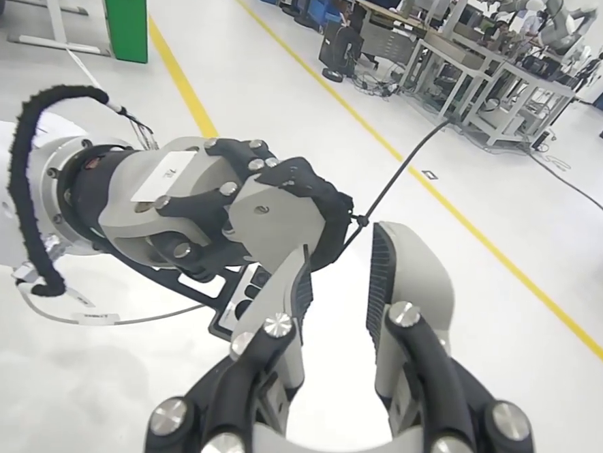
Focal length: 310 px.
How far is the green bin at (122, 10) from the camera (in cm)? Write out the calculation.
Physical size ≈ 25.5 cm
Edge pixels: (105, 14), (146, 5)
Size in pixels = √((146 − 105)² + (14 − 5)²) = 42 px
Depth = focal length × physical size ÷ size in pixels = 310 × 25.5 ÷ 42 = 188.2 cm
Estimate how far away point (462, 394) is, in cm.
6.6
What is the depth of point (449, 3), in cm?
368.3
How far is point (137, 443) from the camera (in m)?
0.299
